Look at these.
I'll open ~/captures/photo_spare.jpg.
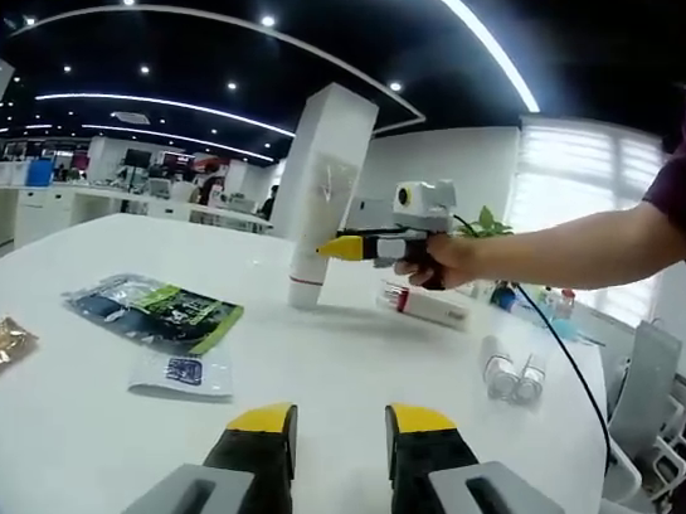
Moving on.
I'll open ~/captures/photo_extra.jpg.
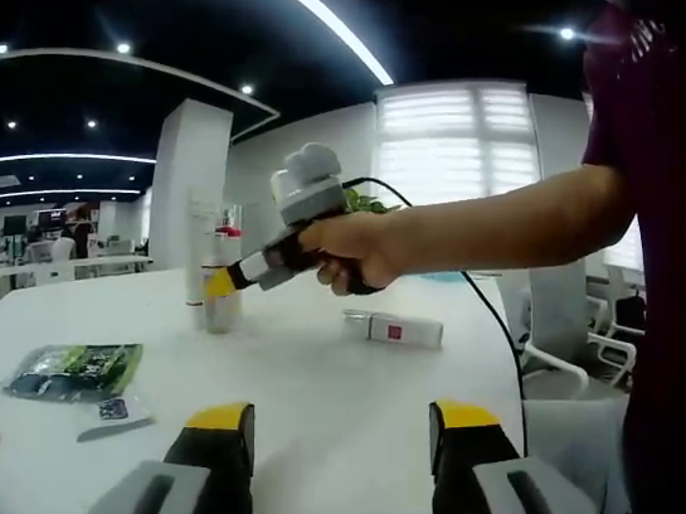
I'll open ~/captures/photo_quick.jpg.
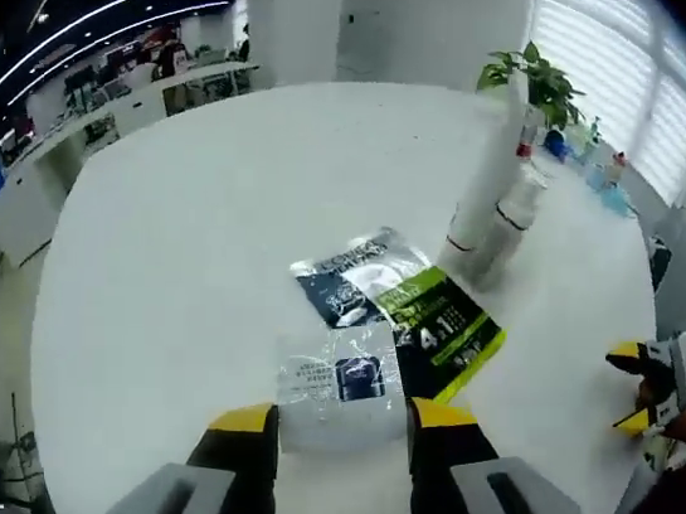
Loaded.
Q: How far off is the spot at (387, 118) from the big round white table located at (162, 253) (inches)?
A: 20.2 inches
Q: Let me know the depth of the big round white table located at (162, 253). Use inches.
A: 8.7 inches
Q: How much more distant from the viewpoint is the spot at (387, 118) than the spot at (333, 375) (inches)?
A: 16.6 inches
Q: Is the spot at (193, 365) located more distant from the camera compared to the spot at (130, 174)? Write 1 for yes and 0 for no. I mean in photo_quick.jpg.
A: 0
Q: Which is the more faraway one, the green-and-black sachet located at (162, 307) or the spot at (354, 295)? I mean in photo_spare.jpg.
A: the spot at (354, 295)
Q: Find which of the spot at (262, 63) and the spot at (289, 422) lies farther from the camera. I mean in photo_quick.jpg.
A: the spot at (262, 63)
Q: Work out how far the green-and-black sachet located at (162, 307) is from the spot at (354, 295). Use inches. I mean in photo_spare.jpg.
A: 12.2 inches
